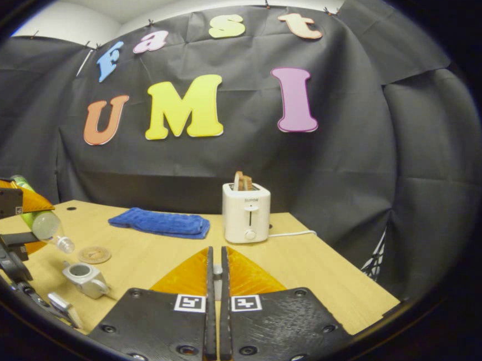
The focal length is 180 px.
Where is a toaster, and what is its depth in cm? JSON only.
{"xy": [245, 204], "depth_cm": 43.8}
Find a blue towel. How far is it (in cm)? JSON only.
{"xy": [184, 226], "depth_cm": 54.3}
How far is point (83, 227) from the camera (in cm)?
47.1
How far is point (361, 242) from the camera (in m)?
0.445
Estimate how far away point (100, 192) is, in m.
0.797
